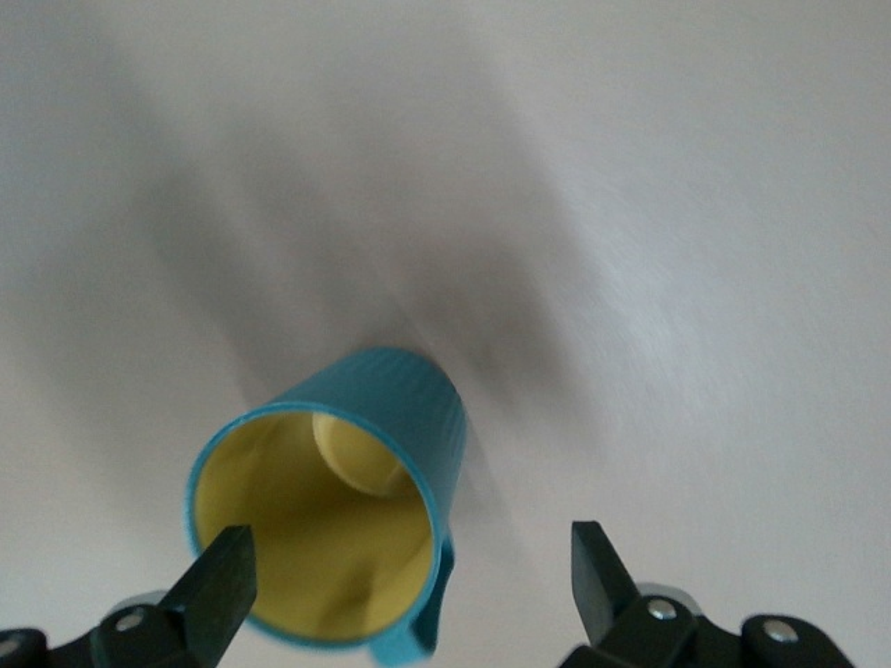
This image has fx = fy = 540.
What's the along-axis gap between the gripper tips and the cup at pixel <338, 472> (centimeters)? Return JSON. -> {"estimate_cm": 7.7}
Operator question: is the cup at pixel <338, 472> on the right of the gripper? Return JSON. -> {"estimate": false}
